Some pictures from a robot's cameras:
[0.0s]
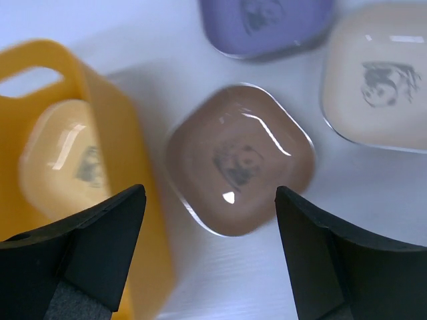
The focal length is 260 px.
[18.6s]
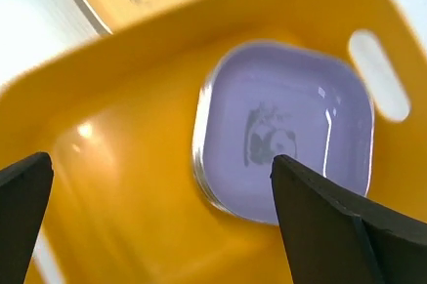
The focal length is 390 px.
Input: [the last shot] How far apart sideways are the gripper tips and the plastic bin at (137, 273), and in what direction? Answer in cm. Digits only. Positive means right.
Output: -2.7
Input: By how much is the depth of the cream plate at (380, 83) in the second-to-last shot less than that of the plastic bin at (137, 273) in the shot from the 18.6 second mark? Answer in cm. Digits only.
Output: 5.2
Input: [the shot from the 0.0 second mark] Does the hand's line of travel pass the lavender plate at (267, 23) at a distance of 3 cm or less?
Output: No
